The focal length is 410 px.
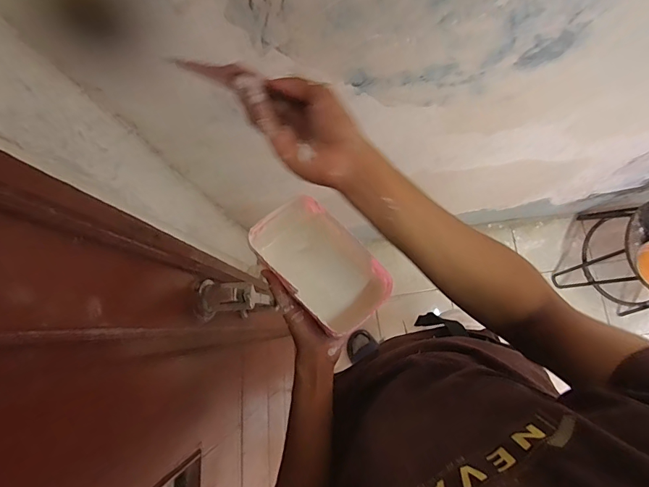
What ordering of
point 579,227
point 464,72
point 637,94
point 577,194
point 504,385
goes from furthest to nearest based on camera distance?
point 579,227
point 577,194
point 637,94
point 464,72
point 504,385

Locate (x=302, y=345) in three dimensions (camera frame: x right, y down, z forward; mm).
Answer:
(-27, 132, 536)

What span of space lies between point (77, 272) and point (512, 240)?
5.052 feet

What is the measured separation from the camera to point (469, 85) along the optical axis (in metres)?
0.595

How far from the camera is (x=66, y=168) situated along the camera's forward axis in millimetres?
476

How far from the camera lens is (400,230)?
39.9 cm

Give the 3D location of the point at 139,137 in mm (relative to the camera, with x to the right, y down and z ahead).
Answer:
(-280, -162, 657)

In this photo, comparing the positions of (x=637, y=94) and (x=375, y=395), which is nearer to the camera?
(x=375, y=395)

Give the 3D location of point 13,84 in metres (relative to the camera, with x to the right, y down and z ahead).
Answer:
(-0.294, -0.151, 0.421)

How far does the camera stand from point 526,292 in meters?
0.389

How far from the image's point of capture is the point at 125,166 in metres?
0.606

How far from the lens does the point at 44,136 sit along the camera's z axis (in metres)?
0.450

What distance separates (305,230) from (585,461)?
0.423 meters

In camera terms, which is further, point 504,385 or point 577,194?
point 577,194

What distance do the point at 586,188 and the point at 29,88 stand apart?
4.487 feet

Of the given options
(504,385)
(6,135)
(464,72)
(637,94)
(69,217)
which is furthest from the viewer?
(637,94)

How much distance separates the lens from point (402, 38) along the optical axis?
18.95 inches

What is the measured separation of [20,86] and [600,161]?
1.219 metres

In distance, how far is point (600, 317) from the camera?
1514 mm

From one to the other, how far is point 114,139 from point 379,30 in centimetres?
38.1

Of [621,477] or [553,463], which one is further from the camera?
[553,463]

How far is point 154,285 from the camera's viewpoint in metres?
0.423

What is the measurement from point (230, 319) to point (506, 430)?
0.501 meters
